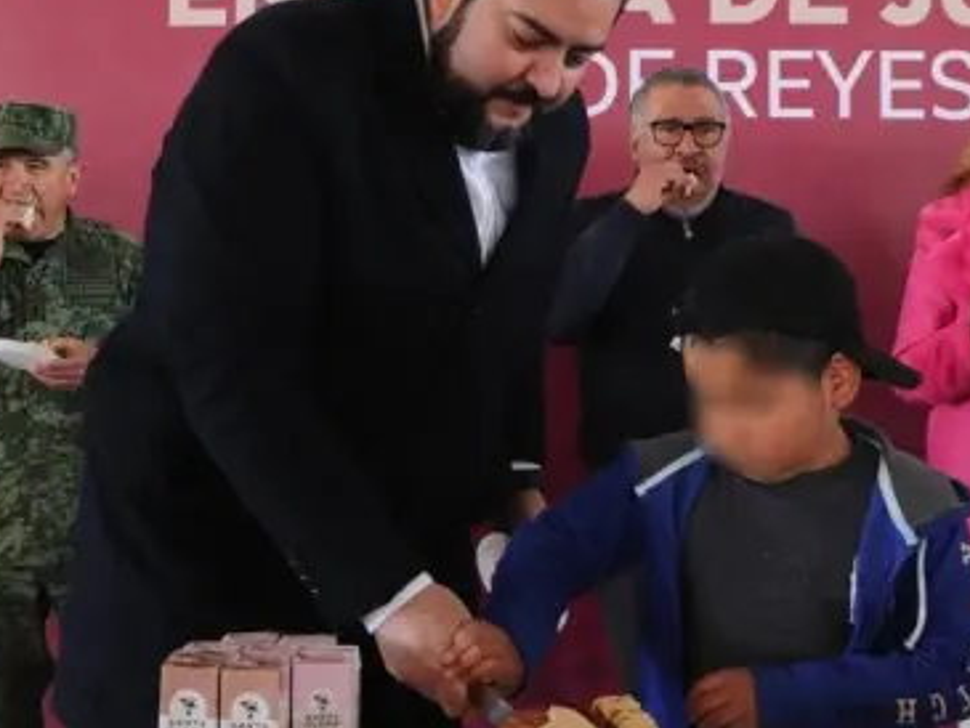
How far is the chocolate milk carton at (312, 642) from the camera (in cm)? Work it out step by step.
Edges: (279, 642), (338, 642)
Physical span: about 5.5 cm
Apparent span = 338 - 279 = 59 px
Focal length: about 1670 px
Distance = focal length * physical span / apparent span = 1670 * 5.5 / 59 = 155.7 cm
